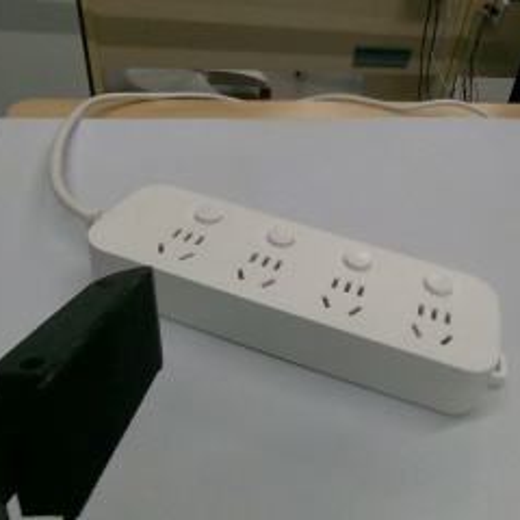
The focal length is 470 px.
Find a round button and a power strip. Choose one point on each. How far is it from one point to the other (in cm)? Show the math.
Round button: at (438, 284), depth ≈ 23.2 cm
Power strip: at (380, 319), depth ≈ 21.1 cm
Offset across the image ≈ 3.5 cm
Depth offset = 23.2 - 21.1 = 2.1 cm
Distance = sqrt(offset across the image^2 + depth offset^2) = sqrt(3.5^2 + 2.1^2) = 4.1 cm
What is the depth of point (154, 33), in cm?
131.3
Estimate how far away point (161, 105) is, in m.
0.483
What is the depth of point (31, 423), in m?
0.063
